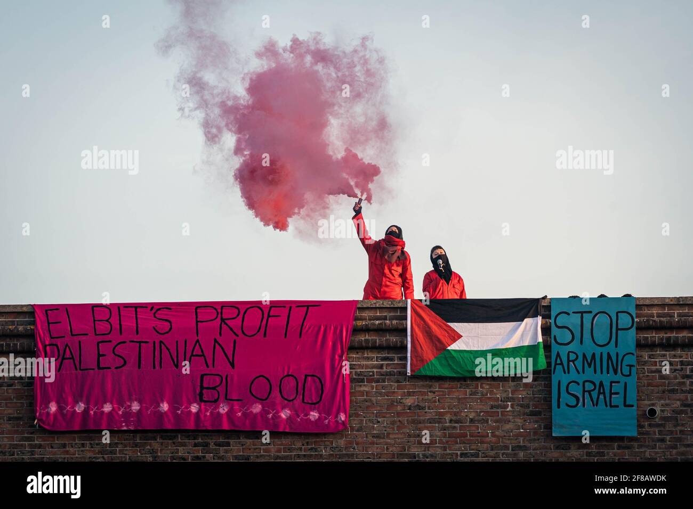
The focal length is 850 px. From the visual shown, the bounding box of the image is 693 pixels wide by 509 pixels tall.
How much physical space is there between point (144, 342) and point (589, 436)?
598 centimetres

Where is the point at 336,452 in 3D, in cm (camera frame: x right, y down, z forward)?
(-14, 259, 1118)

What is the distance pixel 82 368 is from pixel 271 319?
2619 millimetres

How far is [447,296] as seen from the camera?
12.4 meters

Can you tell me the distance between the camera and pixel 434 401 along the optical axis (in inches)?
442

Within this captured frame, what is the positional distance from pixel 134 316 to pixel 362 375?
317 cm

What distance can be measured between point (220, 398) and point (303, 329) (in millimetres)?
1417

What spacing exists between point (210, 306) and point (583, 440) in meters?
5.21

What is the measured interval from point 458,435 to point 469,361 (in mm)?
971

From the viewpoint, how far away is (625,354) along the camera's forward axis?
1115cm

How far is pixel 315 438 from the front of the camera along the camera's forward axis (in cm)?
1122

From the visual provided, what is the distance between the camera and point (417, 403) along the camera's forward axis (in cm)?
1123

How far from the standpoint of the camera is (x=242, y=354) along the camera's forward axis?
11.4m

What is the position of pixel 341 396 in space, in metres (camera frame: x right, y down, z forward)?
(-0.07, 1.86, 11.20)

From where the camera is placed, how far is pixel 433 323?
1134 centimetres

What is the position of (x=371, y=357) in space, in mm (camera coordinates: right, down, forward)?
(336, 1367, 11328)

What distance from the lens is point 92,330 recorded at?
11500 millimetres

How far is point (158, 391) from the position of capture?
11336mm
